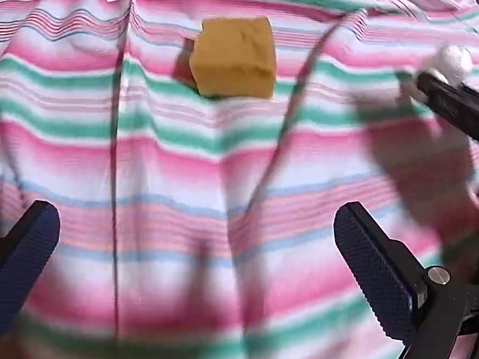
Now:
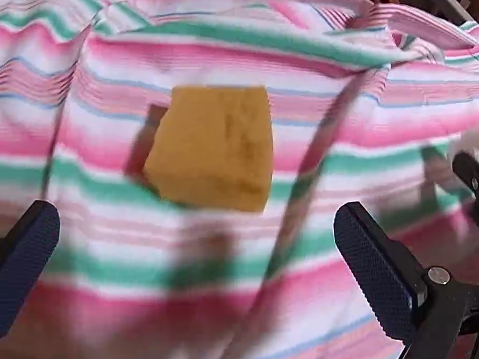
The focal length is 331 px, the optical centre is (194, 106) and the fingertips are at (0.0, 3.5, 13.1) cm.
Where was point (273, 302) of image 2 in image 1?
[287, 150]
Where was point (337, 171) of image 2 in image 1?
[326, 74]
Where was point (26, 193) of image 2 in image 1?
[101, 91]
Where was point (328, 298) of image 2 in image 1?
[329, 157]
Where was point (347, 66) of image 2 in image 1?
[331, 10]
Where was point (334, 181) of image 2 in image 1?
[324, 80]
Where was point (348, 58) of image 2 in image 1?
[331, 4]
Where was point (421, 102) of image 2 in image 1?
[397, 41]
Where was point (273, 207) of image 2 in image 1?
[279, 96]
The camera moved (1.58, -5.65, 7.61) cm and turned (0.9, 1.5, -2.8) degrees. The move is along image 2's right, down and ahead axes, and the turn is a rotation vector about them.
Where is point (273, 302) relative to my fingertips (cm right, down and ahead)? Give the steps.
Same point in image 1: (287, 150)
Lens distortion: too large to triangulate
Depth by eye ≈ 13.3 cm
Right of the camera ≈ 3.7 cm
Down from the camera ≈ 9.3 cm
Offset = (right, down, depth) - fingertips = (3.7, 9.3, 13.3) - (0.0, 3.5, 13.1) = (3.7, 5.8, 0.2) cm
Between the fingers? no
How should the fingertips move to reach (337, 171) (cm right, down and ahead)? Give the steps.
Same point in image 1: (326, 74)
Lens distortion: too large to triangulate
Depth by eye ≈ 18.0 cm
Right of the camera ≈ 8.5 cm
Down from the camera ≈ 3.8 cm
Offset = (right, down, depth) - fingertips = (8.5, 3.8, 18.0) - (0.0, 3.5, 13.1) = (8.5, 0.3, 4.9) cm
Between the fingers? no
